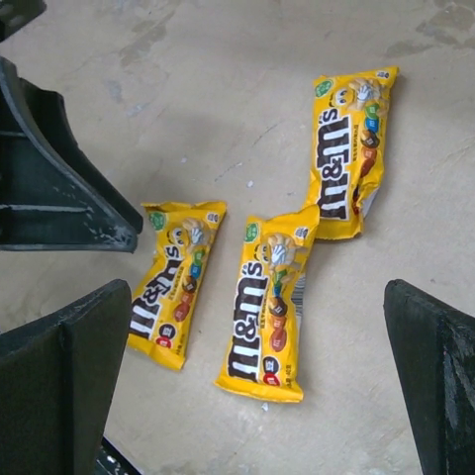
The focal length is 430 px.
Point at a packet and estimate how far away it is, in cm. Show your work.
Position in the image: (185, 223)
Endpoints: (144, 352), (185, 204)
Span in pixels = √((185 - 144)² + (352 - 204)²) = 154 px
True span ≈ 11.4 cm
Depth = focal length × true span / span in pixels = 430 × 11.4 / 154 = 31.8 cm
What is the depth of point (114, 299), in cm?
13.0
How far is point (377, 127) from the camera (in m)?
0.286
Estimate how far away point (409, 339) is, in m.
0.125
